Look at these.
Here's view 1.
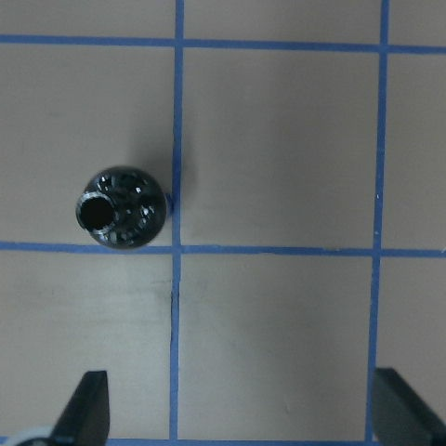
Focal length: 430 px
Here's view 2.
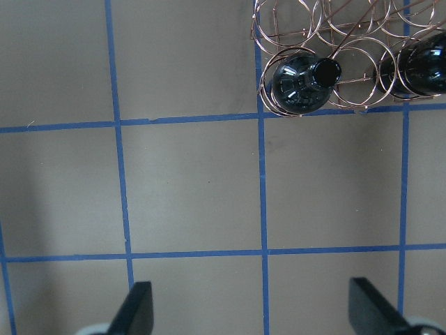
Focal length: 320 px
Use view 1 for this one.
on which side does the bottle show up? left
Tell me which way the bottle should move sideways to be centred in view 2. left
